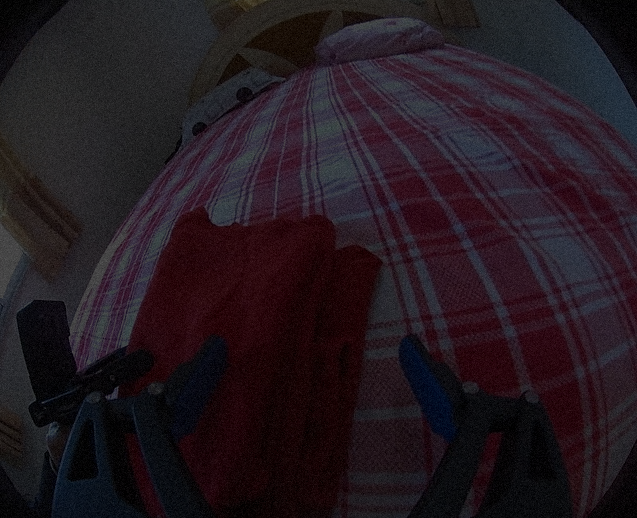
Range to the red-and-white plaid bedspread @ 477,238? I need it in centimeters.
Estimated at 14.8 centimeters.

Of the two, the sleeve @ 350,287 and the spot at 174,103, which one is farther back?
The spot at 174,103 is more distant.

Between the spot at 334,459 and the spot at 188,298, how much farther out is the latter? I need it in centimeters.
Roughly 8.3 centimeters farther from the camera.

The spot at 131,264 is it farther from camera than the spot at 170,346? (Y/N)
Y

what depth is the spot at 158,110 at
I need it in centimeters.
Maybe 127.7 centimeters.

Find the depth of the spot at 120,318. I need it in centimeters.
The depth is 31.2 centimeters.

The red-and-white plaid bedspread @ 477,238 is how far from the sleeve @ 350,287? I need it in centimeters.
Roughly 10.3 centimeters.

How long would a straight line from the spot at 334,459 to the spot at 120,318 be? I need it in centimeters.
Roughly 39.2 centimeters in a straight line.

